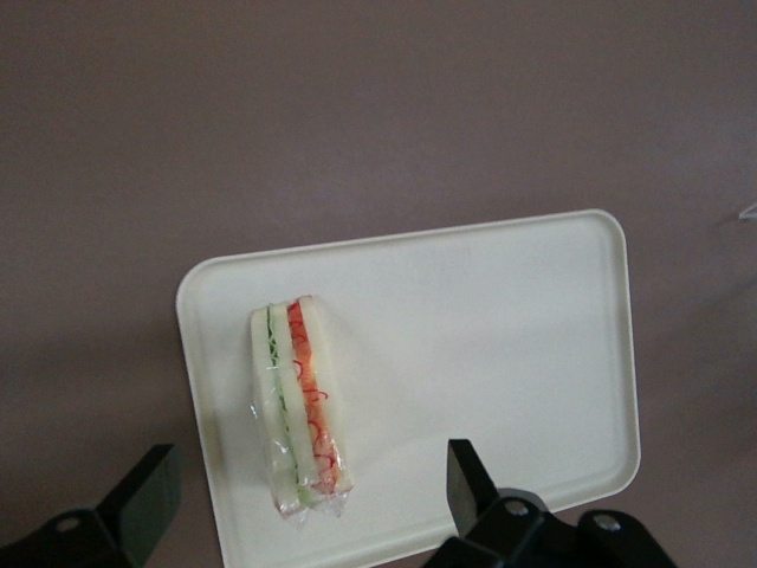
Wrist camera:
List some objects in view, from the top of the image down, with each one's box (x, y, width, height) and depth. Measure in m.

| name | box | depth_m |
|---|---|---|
| white tray | [177, 211, 463, 357] | 0.398 |
| clear plastic object | [251, 296, 101, 228] | 0.294 |

